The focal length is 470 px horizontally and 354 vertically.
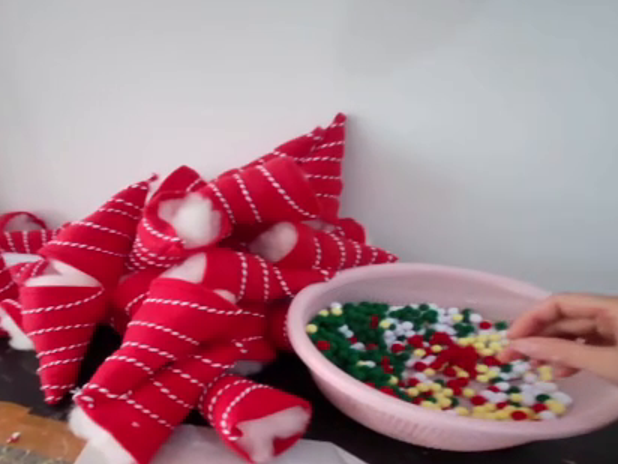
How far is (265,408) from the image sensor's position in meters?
0.334

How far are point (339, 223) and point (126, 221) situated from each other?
24.1 centimetres

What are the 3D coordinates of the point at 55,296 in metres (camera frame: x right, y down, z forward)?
(-0.225, 0.072, 0.390)

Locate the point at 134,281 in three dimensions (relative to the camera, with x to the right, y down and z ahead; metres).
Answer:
(-0.168, 0.061, 0.441)

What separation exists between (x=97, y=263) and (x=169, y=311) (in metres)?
0.129

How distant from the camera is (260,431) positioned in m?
0.316

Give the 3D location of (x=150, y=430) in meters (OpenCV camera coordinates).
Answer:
(-0.120, 0.199, 0.317)

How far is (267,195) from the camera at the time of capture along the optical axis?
0.465m

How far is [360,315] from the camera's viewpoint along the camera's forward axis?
0.508 m

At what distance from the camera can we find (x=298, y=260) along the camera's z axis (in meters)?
0.475

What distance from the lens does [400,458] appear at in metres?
0.371

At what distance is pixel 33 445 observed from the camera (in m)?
0.328

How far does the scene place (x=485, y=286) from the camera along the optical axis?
0.501 meters

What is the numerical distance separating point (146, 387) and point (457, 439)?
0.794 feet

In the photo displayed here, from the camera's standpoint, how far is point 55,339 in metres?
0.403
